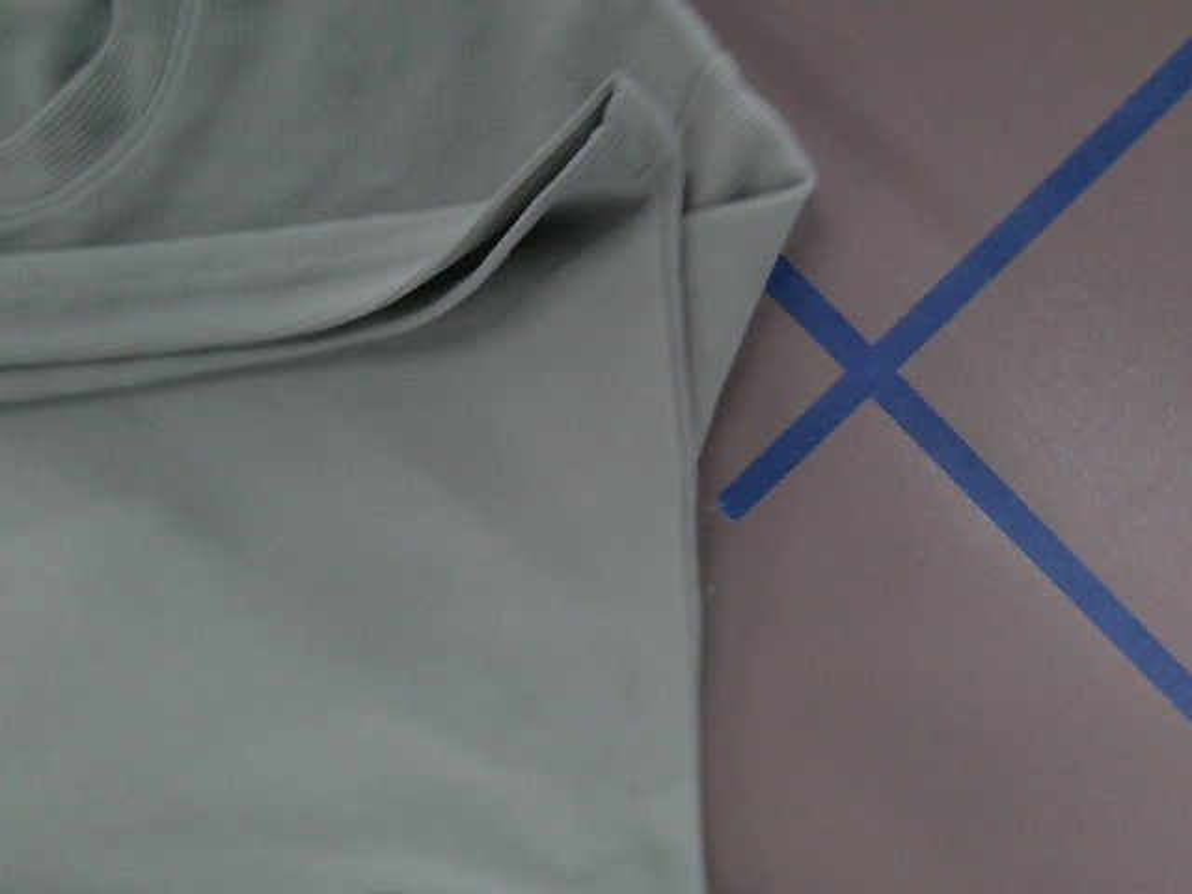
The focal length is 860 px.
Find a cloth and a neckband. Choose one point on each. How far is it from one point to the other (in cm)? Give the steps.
Cloth: pixel (382, 284), depth ≈ 24.1 cm
Neckband: pixel (88, 121), depth ≈ 23.4 cm
Offset across the image ≈ 9.0 cm
Depth offset = 24.1 - 23.4 = 0.7 cm
Straight-line distance = √(offset across the image² + depth offset²) = √(9.0² + 0.7²) = 9.0 cm
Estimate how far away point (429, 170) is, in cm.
23.8
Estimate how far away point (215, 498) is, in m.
0.262
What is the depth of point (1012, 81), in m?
0.227
